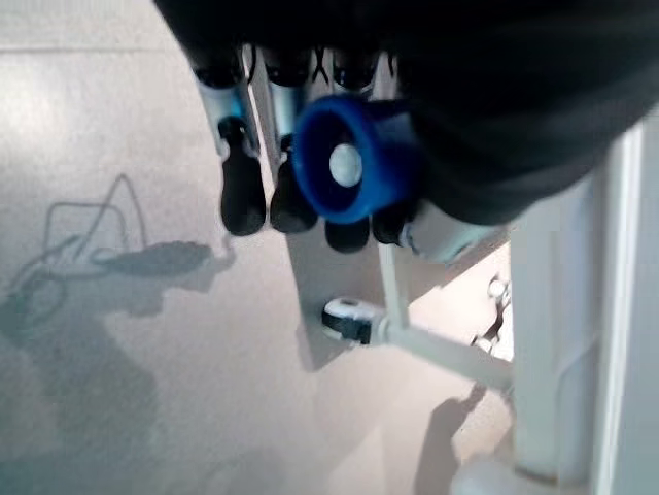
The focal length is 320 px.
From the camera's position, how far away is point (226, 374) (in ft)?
1.86

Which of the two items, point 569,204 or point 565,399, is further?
point 565,399

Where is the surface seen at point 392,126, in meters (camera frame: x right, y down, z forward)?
(0.015, -0.037, 0.085)

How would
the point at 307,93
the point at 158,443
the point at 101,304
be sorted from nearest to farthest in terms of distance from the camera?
the point at 307,93 → the point at 101,304 → the point at 158,443

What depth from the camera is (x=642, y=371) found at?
27.8cm

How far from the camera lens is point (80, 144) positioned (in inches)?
16.50

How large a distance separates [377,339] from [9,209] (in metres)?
0.56

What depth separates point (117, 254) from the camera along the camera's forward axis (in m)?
0.45

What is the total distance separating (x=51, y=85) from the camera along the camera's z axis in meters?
0.40

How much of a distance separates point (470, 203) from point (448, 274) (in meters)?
0.98

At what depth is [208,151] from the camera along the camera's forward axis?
51.5 cm

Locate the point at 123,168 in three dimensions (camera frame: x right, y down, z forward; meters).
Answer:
(-0.297, -0.136, 0.449)

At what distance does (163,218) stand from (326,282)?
0.33 m

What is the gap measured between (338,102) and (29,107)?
49.2 cm

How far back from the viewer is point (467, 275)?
1.07 meters

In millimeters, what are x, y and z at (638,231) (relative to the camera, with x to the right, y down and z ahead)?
(241, -28, 254)

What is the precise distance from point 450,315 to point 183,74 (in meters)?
0.93

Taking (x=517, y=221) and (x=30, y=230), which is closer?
(x=517, y=221)

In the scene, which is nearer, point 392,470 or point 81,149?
point 81,149

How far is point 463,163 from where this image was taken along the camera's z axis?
0.07m

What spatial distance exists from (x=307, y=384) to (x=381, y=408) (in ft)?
0.86

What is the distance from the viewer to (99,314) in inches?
17.68

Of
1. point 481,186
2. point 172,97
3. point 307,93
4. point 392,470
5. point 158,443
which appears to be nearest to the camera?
point 481,186
